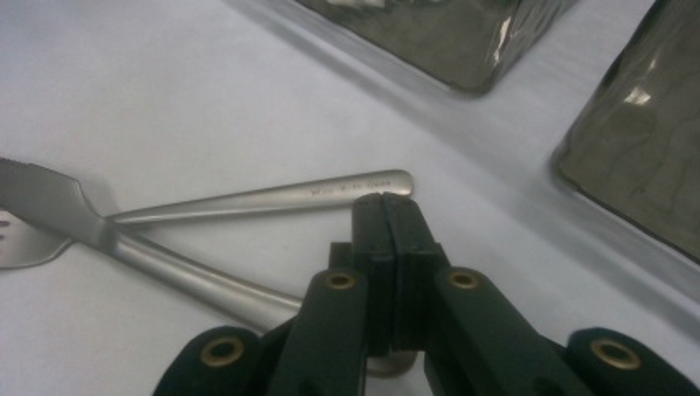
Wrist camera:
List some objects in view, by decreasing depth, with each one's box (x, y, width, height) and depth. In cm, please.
clear glass container: [297, 0, 278, 92], 13.5 cm
clear glass container: [556, 0, 144, 261], 10.2 cm

